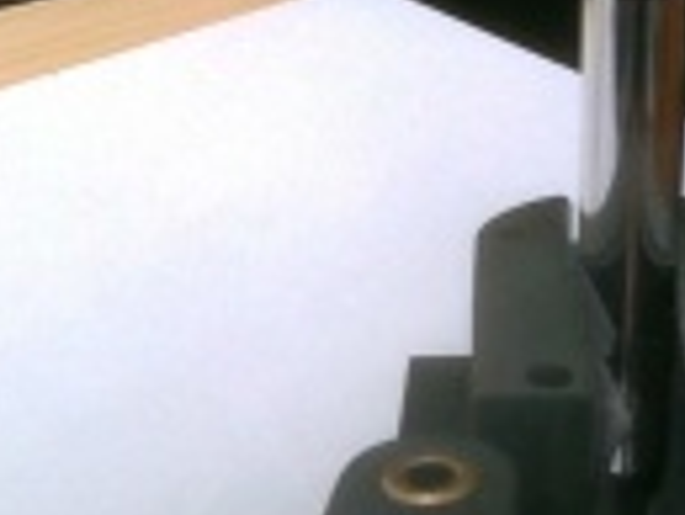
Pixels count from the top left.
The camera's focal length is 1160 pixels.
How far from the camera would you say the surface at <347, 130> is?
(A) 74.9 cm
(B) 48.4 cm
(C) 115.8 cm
B
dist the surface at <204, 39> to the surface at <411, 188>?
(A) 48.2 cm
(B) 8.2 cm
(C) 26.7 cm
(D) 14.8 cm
D
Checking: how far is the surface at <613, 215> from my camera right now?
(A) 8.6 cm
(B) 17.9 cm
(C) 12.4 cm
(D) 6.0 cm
A
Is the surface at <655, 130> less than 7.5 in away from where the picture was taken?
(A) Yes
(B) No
A
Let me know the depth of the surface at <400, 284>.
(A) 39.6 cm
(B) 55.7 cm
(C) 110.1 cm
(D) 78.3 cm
A
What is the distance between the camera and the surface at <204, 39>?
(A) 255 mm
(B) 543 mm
B
